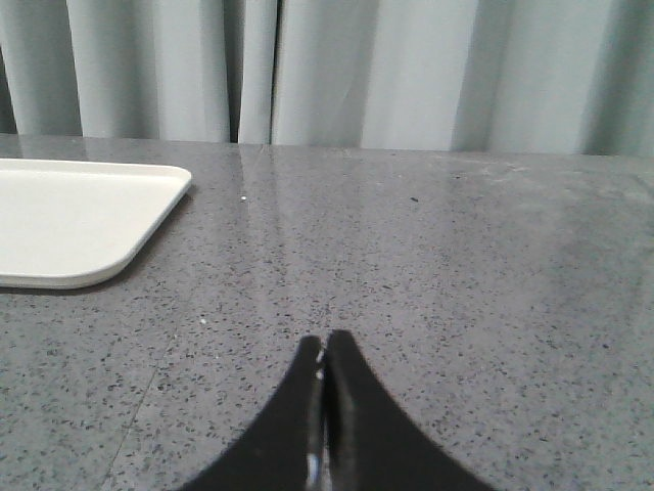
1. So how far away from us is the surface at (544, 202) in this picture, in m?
about 0.497 m
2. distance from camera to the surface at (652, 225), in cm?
about 45.1 cm
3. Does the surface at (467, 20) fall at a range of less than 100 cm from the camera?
yes
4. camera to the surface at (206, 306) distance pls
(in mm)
about 299 mm
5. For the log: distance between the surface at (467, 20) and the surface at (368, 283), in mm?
about 406 mm
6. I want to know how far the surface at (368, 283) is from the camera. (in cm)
about 33.2 cm
